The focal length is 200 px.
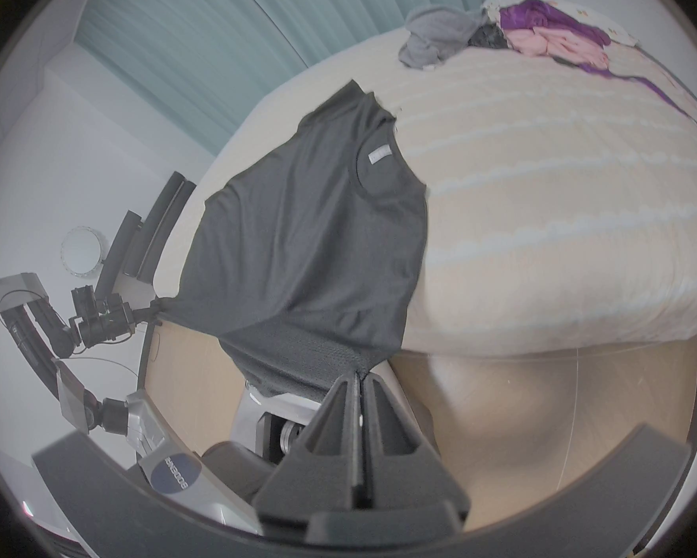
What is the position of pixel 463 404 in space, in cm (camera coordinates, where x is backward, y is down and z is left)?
(-43.8, 32.8, -29.3)

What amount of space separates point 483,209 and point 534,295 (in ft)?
0.291

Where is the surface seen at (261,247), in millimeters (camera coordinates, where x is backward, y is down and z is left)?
(-301, -48, 135)

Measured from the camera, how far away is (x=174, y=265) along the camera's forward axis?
55.8 centimetres

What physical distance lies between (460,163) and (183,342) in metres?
1.868

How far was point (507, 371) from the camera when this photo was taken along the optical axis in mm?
428

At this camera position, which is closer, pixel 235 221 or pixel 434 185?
pixel 434 185

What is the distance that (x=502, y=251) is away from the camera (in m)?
0.143

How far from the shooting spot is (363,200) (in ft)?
0.758

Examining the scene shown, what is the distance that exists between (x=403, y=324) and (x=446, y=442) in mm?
525

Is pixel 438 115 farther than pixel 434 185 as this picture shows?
Yes

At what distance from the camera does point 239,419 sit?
435mm

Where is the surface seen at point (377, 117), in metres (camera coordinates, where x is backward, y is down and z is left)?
(-0.278, -0.265, -0.047)

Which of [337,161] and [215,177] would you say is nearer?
[337,161]

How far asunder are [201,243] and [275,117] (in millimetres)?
544

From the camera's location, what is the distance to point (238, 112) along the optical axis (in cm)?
150.3

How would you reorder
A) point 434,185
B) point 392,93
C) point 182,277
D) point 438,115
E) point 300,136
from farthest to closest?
point 182,277
point 300,136
point 392,93
point 438,115
point 434,185

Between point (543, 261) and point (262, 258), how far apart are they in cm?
32.5

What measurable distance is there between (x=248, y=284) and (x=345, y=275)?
0.165 meters

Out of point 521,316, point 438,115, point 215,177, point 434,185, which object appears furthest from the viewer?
point 215,177

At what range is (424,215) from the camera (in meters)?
0.186

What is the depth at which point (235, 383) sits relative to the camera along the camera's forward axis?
85.7cm

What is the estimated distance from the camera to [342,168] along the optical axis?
26.8cm
